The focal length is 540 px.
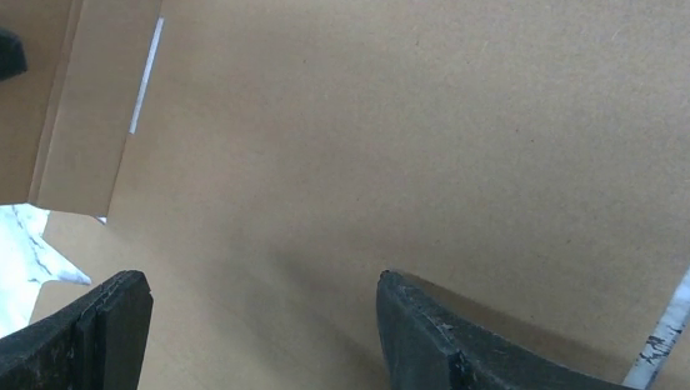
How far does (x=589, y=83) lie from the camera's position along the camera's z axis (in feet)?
0.43

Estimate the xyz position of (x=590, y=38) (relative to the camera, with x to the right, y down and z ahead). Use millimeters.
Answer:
(55, -35, 131)

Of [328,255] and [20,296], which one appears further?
[20,296]

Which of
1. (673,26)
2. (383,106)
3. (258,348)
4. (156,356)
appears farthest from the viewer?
(156,356)

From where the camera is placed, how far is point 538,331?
0.438ft

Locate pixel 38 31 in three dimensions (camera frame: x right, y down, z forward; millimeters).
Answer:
(-110, -59, 184)

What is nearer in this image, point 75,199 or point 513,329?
point 513,329

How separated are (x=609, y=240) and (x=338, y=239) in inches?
2.82

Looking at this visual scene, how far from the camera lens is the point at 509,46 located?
0.14 meters

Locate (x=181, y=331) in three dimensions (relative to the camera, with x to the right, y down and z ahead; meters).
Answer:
(-0.063, 0.053, 0.201)

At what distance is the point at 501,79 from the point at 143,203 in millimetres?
148

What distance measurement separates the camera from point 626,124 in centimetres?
12.6

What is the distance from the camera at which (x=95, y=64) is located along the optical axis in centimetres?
20.4

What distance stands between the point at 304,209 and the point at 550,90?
0.08 metres

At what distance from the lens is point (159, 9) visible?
217 millimetres

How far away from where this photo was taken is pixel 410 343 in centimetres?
11.3

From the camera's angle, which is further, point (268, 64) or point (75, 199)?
point (75, 199)

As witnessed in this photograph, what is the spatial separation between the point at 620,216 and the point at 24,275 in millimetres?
277

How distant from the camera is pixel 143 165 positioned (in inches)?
8.61

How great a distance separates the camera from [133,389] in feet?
0.42

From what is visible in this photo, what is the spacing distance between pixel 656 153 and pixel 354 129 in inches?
2.99

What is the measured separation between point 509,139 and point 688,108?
3.6 cm

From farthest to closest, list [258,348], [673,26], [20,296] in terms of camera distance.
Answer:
1. [20,296]
2. [258,348]
3. [673,26]
